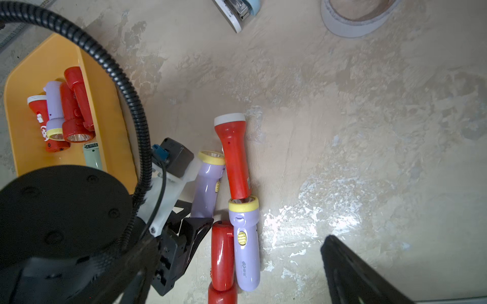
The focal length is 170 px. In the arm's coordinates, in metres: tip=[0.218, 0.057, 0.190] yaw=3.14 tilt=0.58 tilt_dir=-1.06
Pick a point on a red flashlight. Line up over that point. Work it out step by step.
Red flashlight: at (223, 257)
Going straight down, the gripper lands at: (277, 189)
Offset right in the image: about -0.079 m
Offset up in the image: about -0.098 m
Image right, in the arm's axes = (cos(yaw), sin(yaw)) = (cos(3.14), sin(3.14)) = (-1.000, 0.002)
Image up, in the arm's axes = (-sin(yaw), cos(yaw)) = (-0.002, -1.000)
Move = offset right * image right + offset up * image up = -0.079 * (-1.000, 0.002) + (-0.098) * (-0.002, -1.000) = (0.079, 0.098) m
Goal = tip + move = (0.218, 0.057) + (0.079, 0.098) = (0.297, 0.155) m
Length of the move = sqrt(0.079^2 + 0.098^2) = 0.126 m
Lined up to begin with (within 0.02 m)? 0.126 >= 0.02, so no
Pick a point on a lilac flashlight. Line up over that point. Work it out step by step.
Lilac flashlight: at (245, 244)
Going straight down, the gripper lands at: (277, 189)
Offset right in the image: about -0.041 m
Offset up in the image: about -0.069 m
Image right, in the arm's axes = (cos(yaw), sin(yaw)) = (cos(3.14), sin(3.14)) = (-1.000, 0.002)
Image up, in the arm's axes = (-sin(yaw), cos(yaw)) = (-0.002, -1.000)
Move = offset right * image right + offset up * image up = -0.041 * (-1.000, 0.002) + (-0.069) * (-0.002, -1.000) = (0.041, 0.069) m
Goal = tip + move = (0.218, 0.057) + (0.041, 0.069) = (0.259, 0.126) m
Length of the move = sqrt(0.041^2 + 0.069^2) = 0.080 m
Lined up to begin with (within 0.02 m)? 0.080 >= 0.02, so no
